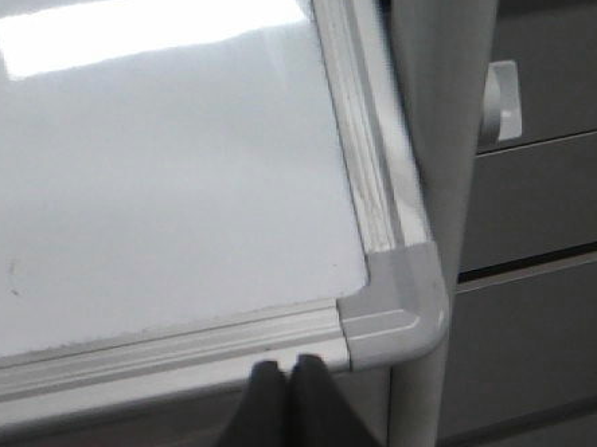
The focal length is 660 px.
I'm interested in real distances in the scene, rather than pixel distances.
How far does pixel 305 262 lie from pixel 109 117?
0.072 metres

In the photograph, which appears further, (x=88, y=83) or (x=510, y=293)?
(x=510, y=293)

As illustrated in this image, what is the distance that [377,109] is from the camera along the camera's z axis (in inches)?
7.82

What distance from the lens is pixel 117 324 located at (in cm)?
18.0

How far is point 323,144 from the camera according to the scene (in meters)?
0.198

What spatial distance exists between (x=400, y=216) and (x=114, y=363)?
9.0 cm

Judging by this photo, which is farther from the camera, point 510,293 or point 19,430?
point 510,293

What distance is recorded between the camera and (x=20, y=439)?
0.569 feet

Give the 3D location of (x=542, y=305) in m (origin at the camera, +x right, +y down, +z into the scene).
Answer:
(0.295, 0.099, 0.804)

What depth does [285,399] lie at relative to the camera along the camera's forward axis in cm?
9.7

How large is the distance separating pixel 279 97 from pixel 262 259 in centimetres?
5.0

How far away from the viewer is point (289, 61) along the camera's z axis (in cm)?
20.3

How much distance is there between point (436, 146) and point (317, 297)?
0.057 meters

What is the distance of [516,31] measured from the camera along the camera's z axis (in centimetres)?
56.2

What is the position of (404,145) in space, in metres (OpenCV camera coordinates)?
(0.032, -0.023, 0.197)

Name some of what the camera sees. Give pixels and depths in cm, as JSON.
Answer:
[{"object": "grey upright post", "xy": [440, 122], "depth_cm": 19.2}]

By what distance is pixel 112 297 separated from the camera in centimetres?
18.2
